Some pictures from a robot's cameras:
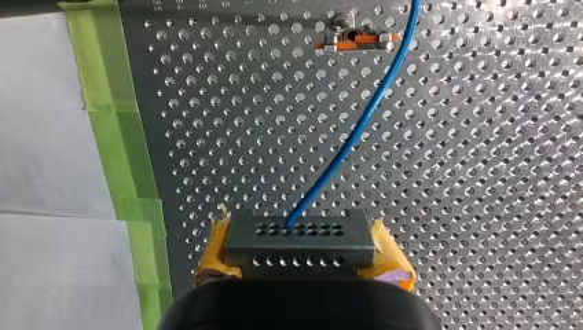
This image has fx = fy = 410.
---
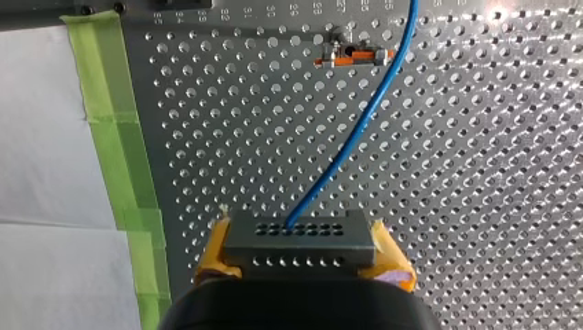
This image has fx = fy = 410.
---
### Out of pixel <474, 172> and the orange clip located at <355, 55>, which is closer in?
The orange clip located at <355, 55>.

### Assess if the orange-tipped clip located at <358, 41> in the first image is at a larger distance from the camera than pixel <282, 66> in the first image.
No

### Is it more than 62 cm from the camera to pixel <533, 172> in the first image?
No

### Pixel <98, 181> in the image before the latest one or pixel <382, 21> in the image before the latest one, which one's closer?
Closer: pixel <382, 21> in the image before the latest one

